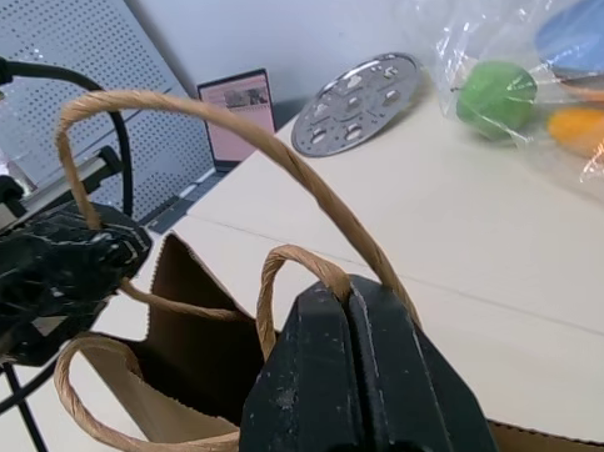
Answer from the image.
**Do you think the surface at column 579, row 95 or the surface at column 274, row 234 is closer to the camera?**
The surface at column 579, row 95

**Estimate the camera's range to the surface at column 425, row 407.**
2.4 inches

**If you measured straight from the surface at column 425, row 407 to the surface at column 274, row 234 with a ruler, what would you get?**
19.1 inches

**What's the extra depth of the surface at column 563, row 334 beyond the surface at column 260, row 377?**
8.7 inches

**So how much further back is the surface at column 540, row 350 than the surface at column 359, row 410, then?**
8.9 inches

